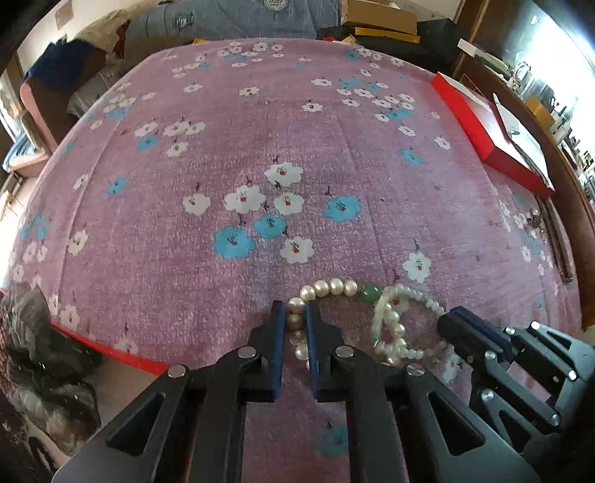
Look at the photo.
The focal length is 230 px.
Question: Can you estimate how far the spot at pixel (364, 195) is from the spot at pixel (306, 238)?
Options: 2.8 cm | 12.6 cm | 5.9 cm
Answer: 5.9 cm

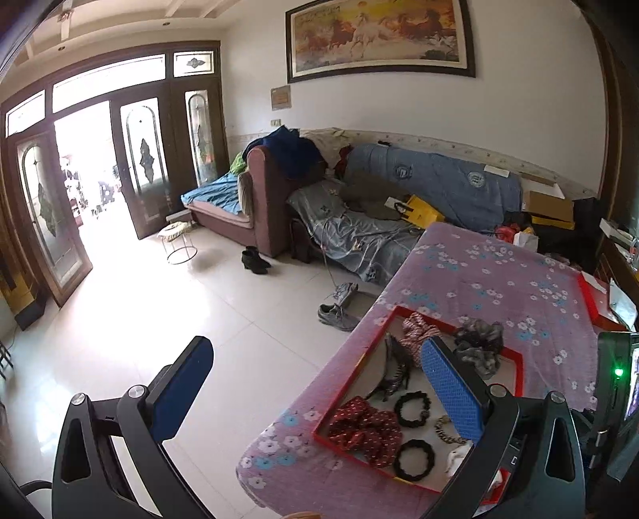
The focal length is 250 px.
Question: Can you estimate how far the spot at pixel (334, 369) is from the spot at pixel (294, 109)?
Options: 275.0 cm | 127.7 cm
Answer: 275.0 cm

